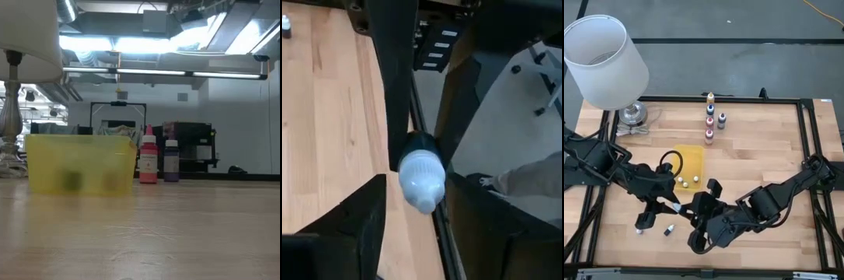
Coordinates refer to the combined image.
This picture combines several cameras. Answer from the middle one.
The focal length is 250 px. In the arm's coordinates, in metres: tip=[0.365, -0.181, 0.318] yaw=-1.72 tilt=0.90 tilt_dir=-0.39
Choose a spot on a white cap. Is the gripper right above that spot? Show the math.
White cap: pixel (420, 174)
Spot straight below the gripper: (417, 186)
Gap right in the image: about -0.006 m
Gap up in the image: about -0.002 m
Image right, in the arm's axes = (cos(yaw), sin(yaw)) = (cos(-1.72), sin(-1.72)) = (-0.149, -0.989)
Image up, in the arm's axes = (-sin(yaw), cos(yaw)) = (0.989, -0.149)
Move = gap right * image right + gap up * image up = -0.006 * (-0.149, -0.989) + (-0.002) * (0.989, -0.149) = (-0.001, 0.006) m
Target = tip + move = (0.365, -0.181) + (-0.001, 0.006) = (0.364, -0.175) m
Length of the move = sqrt((-0.001)^2 + 0.006^2) = 0.006 m
Lined up (within 0.02 m)? 0.006 < 0.02, so yes
